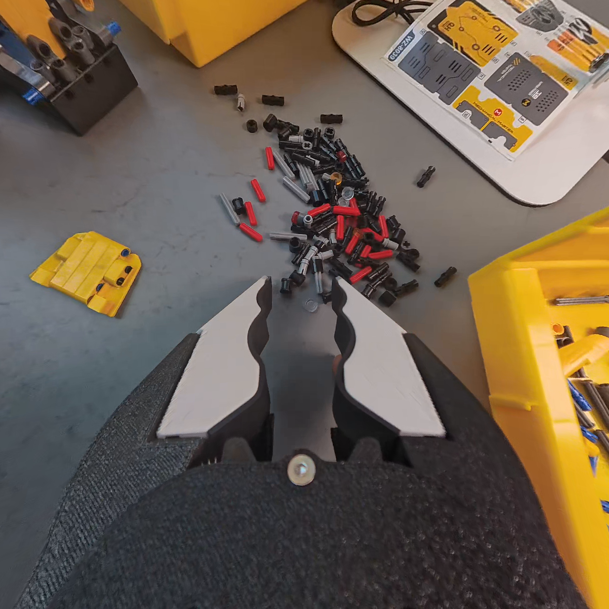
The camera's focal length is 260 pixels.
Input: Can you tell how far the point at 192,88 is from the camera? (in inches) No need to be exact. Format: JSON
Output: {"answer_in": 7}
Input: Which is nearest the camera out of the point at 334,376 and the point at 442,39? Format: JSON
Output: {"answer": "point at 334,376"}
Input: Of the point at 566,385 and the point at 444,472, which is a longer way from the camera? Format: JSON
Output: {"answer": "point at 566,385"}
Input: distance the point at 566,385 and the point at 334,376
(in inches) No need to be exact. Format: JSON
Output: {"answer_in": 4}
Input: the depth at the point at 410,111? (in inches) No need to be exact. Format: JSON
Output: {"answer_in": 8}
